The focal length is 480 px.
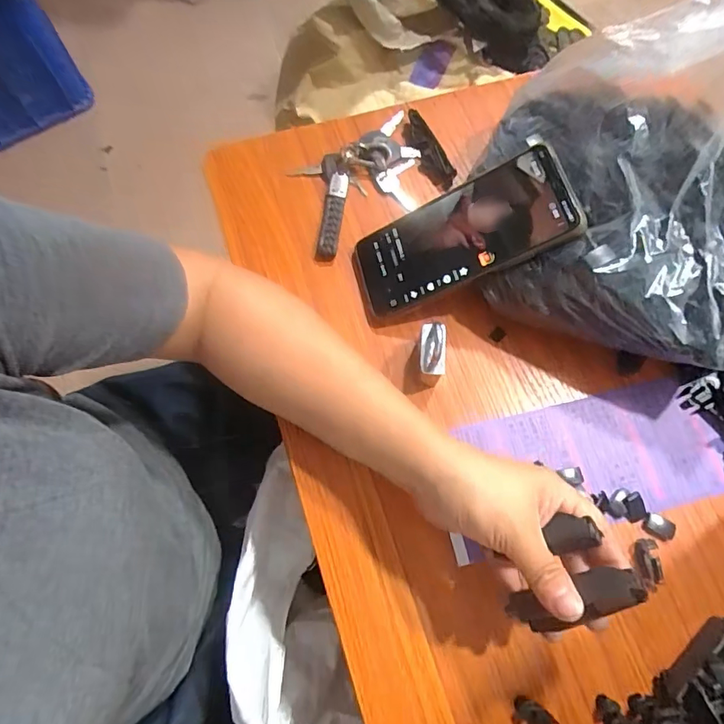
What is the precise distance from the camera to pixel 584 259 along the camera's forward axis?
1.066 ft

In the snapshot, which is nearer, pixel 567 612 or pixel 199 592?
pixel 567 612

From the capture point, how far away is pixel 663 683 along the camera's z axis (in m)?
0.311

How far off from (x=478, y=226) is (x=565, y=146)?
0.088m

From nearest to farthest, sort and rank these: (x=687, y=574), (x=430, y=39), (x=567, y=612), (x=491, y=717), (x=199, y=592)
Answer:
1. (x=567, y=612)
2. (x=491, y=717)
3. (x=687, y=574)
4. (x=199, y=592)
5. (x=430, y=39)

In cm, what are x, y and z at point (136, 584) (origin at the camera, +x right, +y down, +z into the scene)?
(-13.4, 13.2, 28.3)

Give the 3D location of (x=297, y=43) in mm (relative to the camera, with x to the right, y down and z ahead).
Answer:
(-101, -501, 749)

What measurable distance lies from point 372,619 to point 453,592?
5.9 cm

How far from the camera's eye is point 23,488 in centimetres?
23.0

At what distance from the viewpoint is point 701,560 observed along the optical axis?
34.2 cm

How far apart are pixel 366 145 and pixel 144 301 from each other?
258 mm

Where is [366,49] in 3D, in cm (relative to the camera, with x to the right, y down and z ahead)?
(0.7, -51.3, 78.2)

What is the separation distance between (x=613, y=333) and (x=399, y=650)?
264 millimetres

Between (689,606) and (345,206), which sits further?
(345,206)

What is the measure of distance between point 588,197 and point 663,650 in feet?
1.037

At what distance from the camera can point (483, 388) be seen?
1.259 ft

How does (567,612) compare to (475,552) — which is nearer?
(567,612)

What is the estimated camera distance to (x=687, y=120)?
1.281 feet

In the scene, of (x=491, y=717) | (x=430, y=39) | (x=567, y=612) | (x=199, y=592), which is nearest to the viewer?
(x=567, y=612)

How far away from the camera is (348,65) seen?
2.610 ft

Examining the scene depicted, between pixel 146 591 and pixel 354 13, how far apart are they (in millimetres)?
786

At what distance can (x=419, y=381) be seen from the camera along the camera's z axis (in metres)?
0.378

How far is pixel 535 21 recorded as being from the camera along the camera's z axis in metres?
0.818
